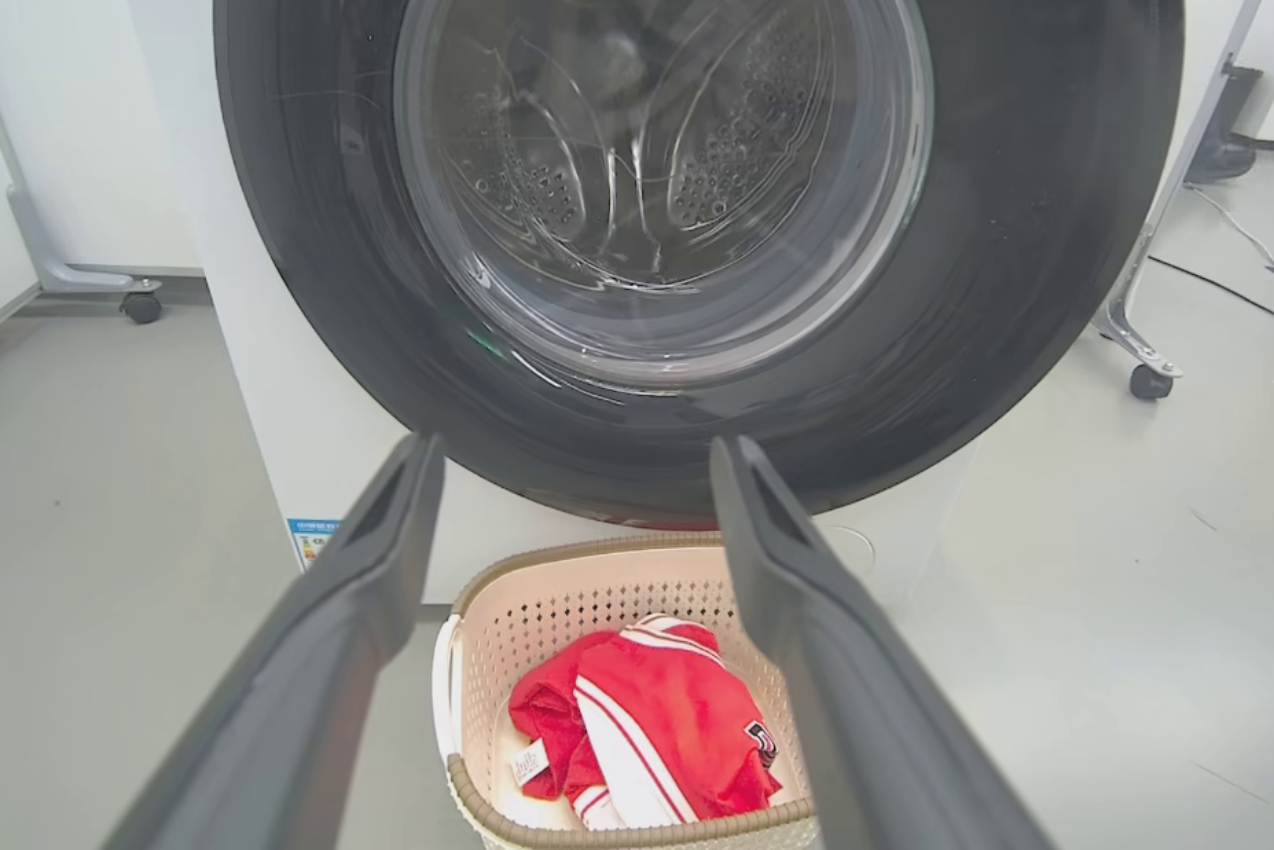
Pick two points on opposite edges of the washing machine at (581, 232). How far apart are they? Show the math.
True size ≈ 52.8 cm
Endpoints: (193, 232), (1137, 232)
Apparent size = 1137 - 193 = 944 px
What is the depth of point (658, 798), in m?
0.433
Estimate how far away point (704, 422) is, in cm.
45.1
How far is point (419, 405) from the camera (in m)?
0.462
